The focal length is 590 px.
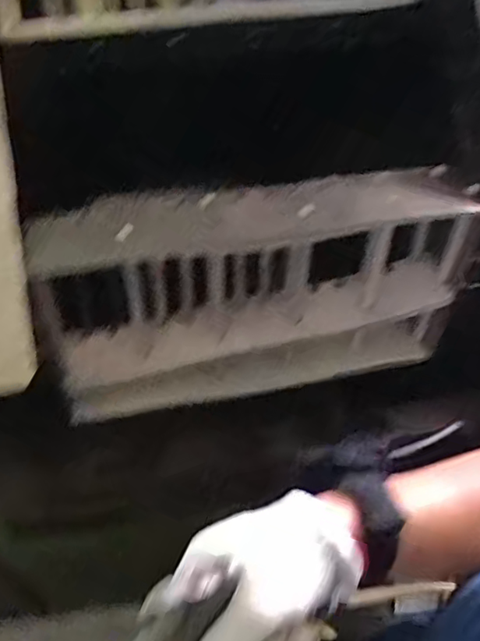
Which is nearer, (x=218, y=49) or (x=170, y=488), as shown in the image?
(x=218, y=49)

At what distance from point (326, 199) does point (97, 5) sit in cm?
31.5

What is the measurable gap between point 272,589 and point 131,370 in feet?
1.12

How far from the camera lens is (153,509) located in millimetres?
701

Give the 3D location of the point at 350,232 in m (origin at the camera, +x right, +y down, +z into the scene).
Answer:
(0.097, -0.077, 0.532)

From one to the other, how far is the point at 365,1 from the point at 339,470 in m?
0.48

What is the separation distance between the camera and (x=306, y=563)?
320 mm

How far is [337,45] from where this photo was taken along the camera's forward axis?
0.65 metres

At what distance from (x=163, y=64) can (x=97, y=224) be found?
263 mm

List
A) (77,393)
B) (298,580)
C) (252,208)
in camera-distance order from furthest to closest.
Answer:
(77,393) → (252,208) → (298,580)

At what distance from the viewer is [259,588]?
31.1cm

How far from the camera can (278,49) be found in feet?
2.08

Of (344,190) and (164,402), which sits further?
(164,402)

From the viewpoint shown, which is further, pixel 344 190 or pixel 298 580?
pixel 344 190

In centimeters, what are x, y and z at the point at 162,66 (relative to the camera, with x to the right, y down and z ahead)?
(-8.8, -28.6, 67.0)

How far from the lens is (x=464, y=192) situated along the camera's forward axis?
0.57 m

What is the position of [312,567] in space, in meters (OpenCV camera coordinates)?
(0.039, 0.133, 0.320)

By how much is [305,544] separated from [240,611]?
0.05m

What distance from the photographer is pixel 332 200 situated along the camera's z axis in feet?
1.81

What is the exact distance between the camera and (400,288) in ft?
2.16

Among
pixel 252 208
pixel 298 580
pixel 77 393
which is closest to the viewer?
pixel 298 580

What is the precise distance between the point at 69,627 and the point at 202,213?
0.36 m

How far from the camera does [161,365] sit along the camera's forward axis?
2.029ft
